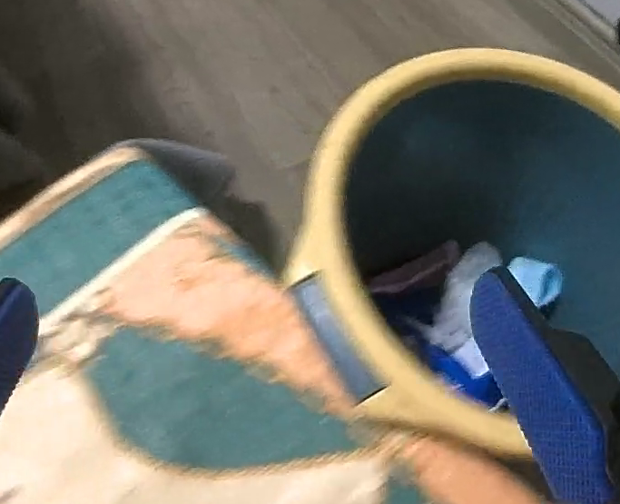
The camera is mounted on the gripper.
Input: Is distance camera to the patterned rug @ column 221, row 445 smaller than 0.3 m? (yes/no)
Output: Yes.
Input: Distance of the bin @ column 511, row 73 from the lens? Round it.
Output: It's 0.35 m away.
